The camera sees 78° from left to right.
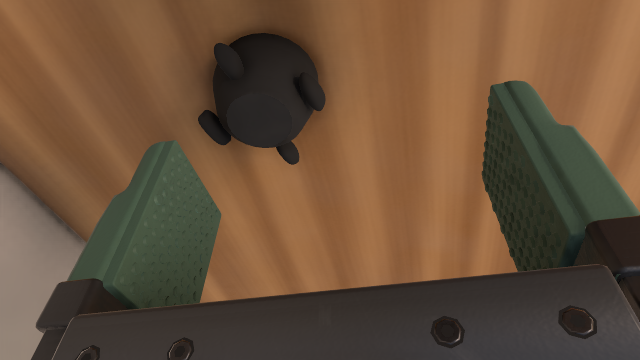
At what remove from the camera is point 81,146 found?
255 millimetres

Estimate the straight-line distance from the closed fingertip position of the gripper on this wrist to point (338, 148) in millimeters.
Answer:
121

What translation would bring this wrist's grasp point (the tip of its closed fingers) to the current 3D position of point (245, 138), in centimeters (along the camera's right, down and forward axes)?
(-4.3, -1.4, 7.0)

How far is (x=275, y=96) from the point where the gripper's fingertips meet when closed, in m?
0.07

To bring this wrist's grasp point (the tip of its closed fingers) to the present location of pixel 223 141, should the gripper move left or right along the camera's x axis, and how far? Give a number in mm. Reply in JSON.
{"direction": "left", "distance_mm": 56}

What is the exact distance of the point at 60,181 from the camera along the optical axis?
0.28 meters

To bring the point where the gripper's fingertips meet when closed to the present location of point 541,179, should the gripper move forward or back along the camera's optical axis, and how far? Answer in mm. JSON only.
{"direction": "back", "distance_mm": 47}

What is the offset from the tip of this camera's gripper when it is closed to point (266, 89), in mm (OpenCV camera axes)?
(-29, -35, 51)

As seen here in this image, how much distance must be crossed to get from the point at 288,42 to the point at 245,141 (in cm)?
5.4

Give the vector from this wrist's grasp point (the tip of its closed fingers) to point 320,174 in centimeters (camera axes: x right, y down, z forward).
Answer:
(-0.5, 0.3, 13.7)

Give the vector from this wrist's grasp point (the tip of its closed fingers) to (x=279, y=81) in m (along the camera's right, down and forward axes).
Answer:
(-0.024, -0.039, 0.053)

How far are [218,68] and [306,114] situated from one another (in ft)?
0.16

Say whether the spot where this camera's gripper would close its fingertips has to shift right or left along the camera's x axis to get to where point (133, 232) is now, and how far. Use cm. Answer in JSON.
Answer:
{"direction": "left", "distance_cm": 5.2}

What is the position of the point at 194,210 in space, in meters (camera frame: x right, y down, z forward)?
(-0.041, 0.010, 0.131)

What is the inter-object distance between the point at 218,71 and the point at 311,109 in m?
0.05

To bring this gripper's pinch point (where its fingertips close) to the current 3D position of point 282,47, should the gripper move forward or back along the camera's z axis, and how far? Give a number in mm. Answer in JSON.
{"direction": "forward", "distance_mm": 62}

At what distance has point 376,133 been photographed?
24.2 cm

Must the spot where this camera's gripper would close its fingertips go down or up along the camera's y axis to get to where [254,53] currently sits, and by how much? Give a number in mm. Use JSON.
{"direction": "up", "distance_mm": 53}

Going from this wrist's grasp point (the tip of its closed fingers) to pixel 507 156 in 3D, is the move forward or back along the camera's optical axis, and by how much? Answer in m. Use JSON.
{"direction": "back", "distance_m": 0.027}

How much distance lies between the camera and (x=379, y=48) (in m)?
0.20
